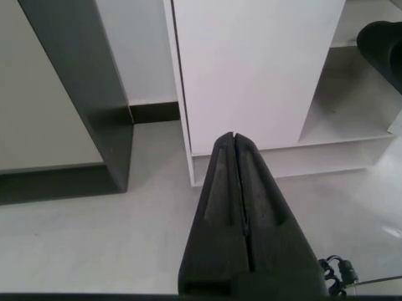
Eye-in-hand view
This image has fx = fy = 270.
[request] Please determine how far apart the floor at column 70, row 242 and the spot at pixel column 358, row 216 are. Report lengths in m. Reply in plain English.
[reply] In the real scene, the floor at column 70, row 242 and the spot at pixel column 358, row 216 are separated by 0.688 m, point to point.
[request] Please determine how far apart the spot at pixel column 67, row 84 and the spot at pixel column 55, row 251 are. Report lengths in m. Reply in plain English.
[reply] In the real scene, the spot at pixel column 67, row 84 and the spot at pixel column 55, row 251 are separated by 0.397 m, point to point.
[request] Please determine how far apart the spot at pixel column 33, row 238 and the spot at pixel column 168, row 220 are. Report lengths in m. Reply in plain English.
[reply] In the real scene, the spot at pixel column 33, row 238 and the spot at pixel column 168, row 220 are separated by 0.321 m, point to point.
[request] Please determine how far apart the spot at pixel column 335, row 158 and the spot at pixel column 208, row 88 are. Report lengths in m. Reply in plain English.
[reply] In the real scene, the spot at pixel column 335, row 158 and the spot at pixel column 208, row 88 are separated by 0.434 m, point to point.
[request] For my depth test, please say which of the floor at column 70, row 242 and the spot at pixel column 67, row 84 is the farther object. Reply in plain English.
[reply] Seen from the camera, of the floor at column 70, row 242 and the spot at pixel column 67, row 84 the further one is the floor at column 70, row 242.
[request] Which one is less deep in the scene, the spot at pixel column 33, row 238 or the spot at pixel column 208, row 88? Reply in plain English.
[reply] Between the spot at pixel column 33, row 238 and the spot at pixel column 208, row 88, the one more in the foreground is the spot at pixel column 208, row 88.
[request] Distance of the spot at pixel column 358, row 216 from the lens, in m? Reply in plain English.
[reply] The spot at pixel column 358, row 216 lies at roughly 0.647 m from the camera.
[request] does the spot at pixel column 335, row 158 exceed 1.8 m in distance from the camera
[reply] no
